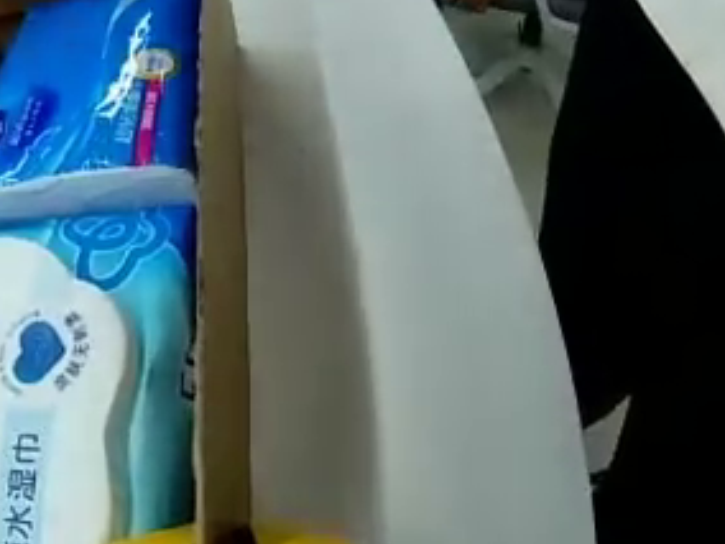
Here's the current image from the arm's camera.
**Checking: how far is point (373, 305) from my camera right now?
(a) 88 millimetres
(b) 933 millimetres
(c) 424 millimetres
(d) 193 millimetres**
d

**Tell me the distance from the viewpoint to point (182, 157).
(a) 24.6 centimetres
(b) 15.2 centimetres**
b

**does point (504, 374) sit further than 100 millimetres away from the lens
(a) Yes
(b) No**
a

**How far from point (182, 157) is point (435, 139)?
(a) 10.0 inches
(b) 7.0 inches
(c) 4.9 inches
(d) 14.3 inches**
c

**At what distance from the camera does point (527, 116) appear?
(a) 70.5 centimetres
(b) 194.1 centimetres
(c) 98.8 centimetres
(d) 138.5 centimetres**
d

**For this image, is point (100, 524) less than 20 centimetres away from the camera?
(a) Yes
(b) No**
a

